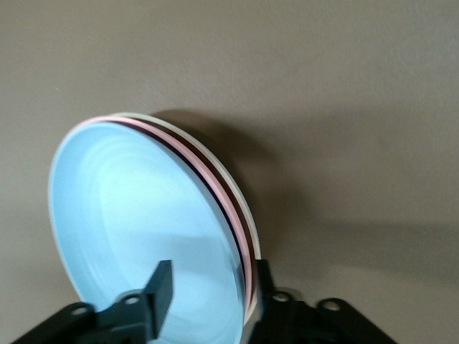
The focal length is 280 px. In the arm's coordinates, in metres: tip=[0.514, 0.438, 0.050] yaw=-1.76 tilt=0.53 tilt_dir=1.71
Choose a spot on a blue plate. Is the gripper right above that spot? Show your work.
Blue plate: pixel (137, 214)
Spot straight below the gripper: (231, 255)
Gap right in the picture ~ -0.085 m
Gap up in the picture ~ 0.011 m
Picture right, in the arm's axes = (cos(yaw), sin(yaw)) = (cos(-1.76), sin(-1.76)) = (-0.188, -0.982)
Picture up, in the arm's axes = (-sin(yaw), cos(yaw)) = (0.982, -0.188)
Move = gap right * picture right + gap up * picture up = -0.085 * (-0.188, -0.982) + 0.011 * (0.982, -0.188) = (0.027, 0.081) m
Target = tip + move = (0.514, 0.438) + (0.027, 0.081) = (0.541, 0.519) m
Distance to move = sqrt(0.027**2 + 0.081**2) = 0.085 m
Lined up (within 0.02 m)? 0.085 >= 0.02, so no
